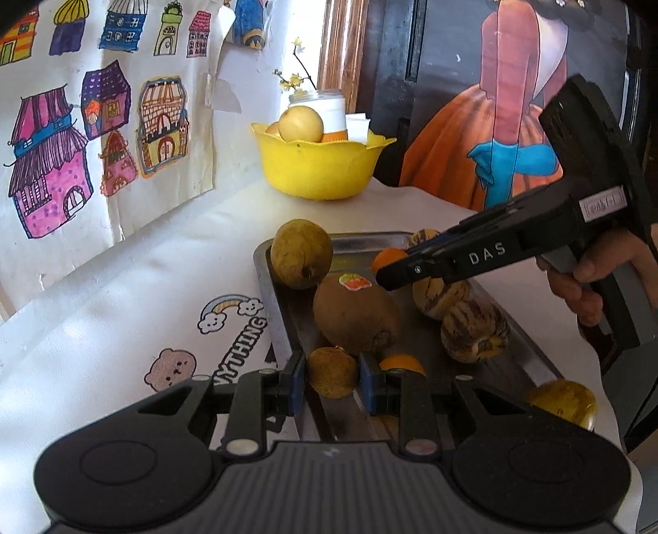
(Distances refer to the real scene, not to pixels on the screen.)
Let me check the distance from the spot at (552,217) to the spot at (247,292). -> That's roughly 23 cm.
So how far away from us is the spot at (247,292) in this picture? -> Approximately 25 cm.
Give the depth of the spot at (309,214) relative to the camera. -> Roughly 40 cm from the viewpoint.
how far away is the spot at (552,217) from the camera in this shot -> About 12 cm from the camera.
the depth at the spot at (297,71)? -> That's 42 cm.
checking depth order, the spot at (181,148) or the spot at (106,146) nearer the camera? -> Going with the spot at (106,146).
